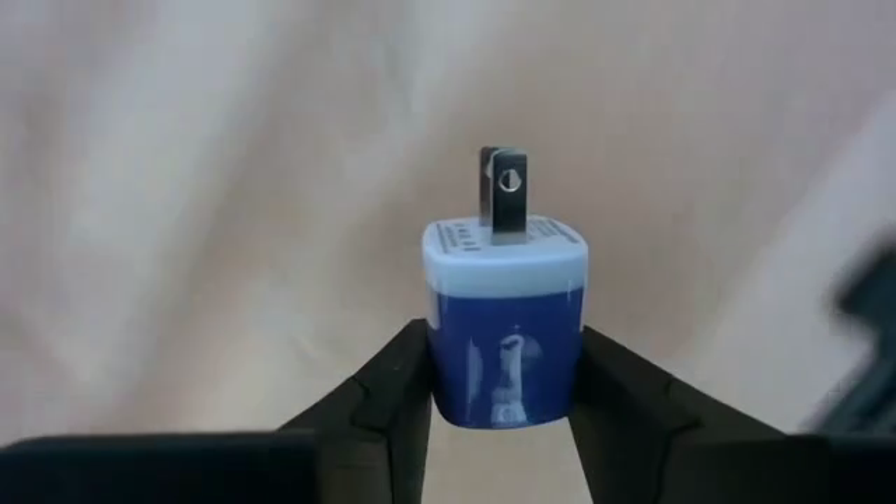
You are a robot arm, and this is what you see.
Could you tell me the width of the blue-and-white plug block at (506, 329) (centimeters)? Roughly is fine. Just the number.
3
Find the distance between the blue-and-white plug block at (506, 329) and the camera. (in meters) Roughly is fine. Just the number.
0.08
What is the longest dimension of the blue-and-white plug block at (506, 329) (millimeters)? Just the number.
51
